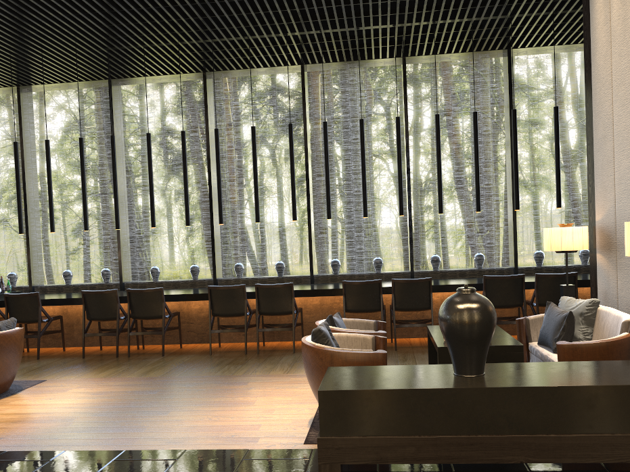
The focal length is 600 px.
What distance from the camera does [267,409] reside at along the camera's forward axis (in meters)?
4.60

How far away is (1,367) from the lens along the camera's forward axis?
5373mm

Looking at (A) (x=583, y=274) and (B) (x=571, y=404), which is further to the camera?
(A) (x=583, y=274)

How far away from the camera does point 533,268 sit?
342 inches

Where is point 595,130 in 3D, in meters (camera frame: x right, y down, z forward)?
(2.49, -0.93, 5.34)

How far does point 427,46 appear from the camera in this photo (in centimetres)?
882

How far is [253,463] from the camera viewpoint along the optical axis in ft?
11.3

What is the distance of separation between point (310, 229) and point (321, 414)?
6.08 meters

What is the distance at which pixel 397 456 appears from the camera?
2.95 m

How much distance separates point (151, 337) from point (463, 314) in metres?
5.84

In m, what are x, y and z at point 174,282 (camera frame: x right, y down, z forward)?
(-2.19, 0.73, 9.32)

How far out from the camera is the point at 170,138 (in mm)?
9335

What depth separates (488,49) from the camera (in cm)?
870

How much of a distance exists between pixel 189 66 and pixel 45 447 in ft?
20.7

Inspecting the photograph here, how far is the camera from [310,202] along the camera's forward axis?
29.6 ft

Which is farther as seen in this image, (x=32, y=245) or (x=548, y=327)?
(x=32, y=245)

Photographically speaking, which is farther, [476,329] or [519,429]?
[476,329]

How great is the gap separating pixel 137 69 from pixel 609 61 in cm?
658

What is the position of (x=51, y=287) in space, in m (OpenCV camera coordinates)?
(-4.19, 0.82, 9.54)

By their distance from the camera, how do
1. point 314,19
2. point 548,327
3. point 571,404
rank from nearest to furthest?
point 571,404 < point 548,327 < point 314,19

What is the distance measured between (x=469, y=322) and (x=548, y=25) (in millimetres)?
6090

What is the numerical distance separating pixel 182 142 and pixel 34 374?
11.2 ft

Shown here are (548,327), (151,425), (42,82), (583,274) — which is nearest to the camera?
(151,425)
